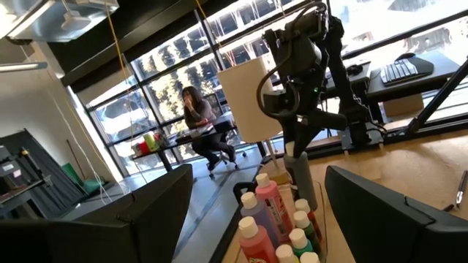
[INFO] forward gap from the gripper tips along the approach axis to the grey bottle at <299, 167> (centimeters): 33.0
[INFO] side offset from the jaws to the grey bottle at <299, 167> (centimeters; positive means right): 11.6
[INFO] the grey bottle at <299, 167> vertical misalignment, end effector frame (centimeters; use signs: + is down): 17.2
